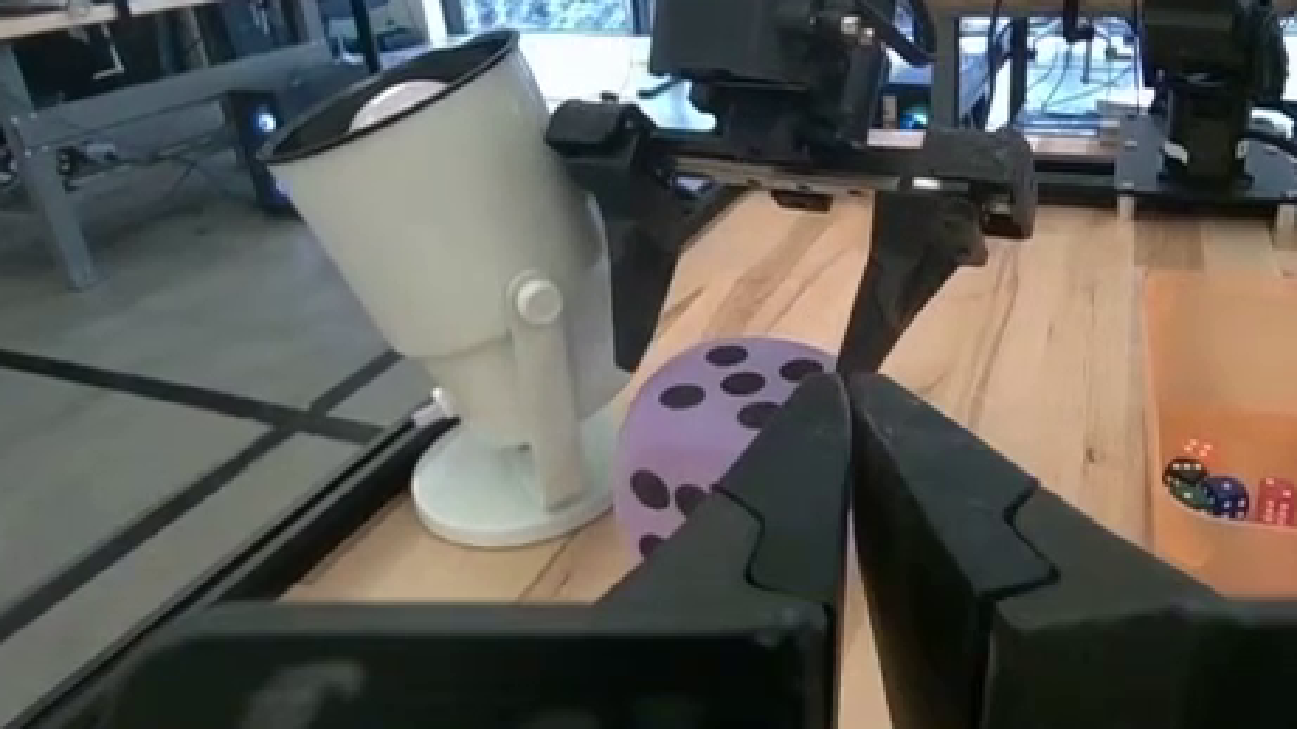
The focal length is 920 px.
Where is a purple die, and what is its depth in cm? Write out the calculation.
Position in the image: (713, 395)
Edge pixels: (613, 504), (773, 337)
Span in pixels = sqrt((773 - 613)^2 + (504 - 337)^2) = 231 px
Real span ≈ 8.9 cm
Depth = focal length * real span / span in pixels = 920 * 8.9 / 231 = 35.4 cm
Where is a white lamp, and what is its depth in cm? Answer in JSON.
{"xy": [417, 170], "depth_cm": 32.3}
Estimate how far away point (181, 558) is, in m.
1.655
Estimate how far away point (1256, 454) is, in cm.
40.4
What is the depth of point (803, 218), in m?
0.722
